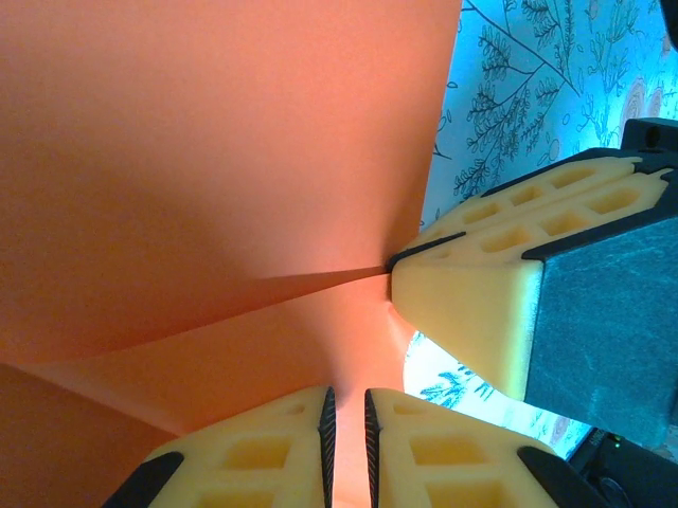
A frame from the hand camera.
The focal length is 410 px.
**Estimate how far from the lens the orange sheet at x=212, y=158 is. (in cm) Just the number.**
7.1

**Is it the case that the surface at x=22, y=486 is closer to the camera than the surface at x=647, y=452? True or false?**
true

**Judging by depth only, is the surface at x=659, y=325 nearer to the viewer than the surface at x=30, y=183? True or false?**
false

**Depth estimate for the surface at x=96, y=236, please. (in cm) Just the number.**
6.1

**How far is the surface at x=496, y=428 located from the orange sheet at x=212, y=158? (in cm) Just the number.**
6.8

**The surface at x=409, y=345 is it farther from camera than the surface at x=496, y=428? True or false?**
true

